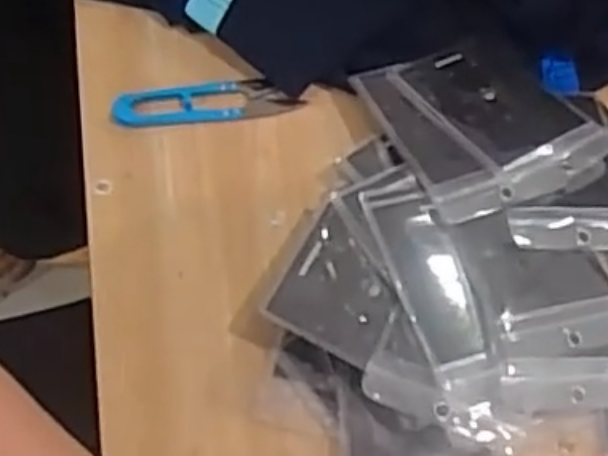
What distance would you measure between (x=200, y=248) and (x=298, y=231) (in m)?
0.06

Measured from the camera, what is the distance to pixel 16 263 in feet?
3.61

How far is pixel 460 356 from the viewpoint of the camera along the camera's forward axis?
0.48 m

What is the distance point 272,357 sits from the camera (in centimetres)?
53.0

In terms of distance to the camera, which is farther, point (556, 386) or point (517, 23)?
point (517, 23)

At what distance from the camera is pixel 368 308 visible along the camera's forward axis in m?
0.51

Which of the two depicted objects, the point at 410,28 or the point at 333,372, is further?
the point at 410,28

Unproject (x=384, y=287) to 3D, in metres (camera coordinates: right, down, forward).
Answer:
(0.045, 0.033, 0.511)

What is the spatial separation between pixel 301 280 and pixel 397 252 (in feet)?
0.18

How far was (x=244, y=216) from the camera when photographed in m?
0.56

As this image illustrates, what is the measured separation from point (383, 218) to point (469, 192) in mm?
54

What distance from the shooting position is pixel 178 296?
548mm

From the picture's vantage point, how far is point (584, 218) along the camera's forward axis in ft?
1.76

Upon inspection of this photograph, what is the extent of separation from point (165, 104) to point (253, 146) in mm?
63

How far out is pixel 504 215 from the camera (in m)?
0.53

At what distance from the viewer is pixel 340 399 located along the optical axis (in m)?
0.52

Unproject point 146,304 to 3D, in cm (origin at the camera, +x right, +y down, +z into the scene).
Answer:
(-9.0, 4.4, 54.8)

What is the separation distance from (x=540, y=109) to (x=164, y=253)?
0.25 m

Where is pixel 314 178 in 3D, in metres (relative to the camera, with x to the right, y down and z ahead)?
(0.007, -0.031, 0.577)
